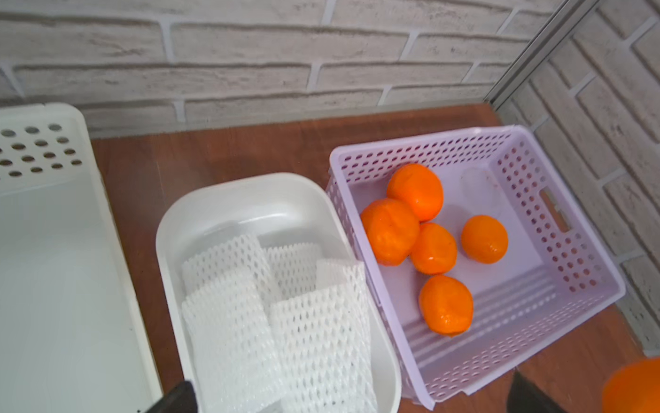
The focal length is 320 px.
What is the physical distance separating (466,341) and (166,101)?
0.45m

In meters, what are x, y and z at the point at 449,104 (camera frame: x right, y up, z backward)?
(0.236, 0.185, -0.598)

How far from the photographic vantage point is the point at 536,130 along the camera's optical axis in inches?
22.58

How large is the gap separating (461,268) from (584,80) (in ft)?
1.21

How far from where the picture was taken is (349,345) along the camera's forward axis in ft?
0.85

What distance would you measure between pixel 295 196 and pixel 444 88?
0.36 meters

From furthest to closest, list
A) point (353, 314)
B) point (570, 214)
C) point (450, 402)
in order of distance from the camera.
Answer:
1. point (570, 214)
2. point (450, 402)
3. point (353, 314)

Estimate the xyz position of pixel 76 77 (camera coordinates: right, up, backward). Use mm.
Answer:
(-249, 120, -336)

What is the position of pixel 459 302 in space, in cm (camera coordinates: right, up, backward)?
(14.9, -10.2, -34.7)

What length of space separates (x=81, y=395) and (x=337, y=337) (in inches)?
8.34

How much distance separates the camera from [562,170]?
547mm

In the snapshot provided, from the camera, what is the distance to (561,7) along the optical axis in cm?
47.2

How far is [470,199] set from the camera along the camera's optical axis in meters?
0.49

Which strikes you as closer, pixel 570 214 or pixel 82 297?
pixel 82 297

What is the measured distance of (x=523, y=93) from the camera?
0.58 m

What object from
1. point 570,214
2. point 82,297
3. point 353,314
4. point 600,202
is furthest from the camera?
point 600,202

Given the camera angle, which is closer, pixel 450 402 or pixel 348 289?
pixel 348 289

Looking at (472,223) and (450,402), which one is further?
(472,223)

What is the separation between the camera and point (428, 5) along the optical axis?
397 millimetres

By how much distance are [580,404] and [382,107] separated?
0.48 m

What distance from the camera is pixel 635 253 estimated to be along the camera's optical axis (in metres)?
0.47

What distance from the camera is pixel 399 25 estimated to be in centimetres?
40.7

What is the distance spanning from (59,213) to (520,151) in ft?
1.91
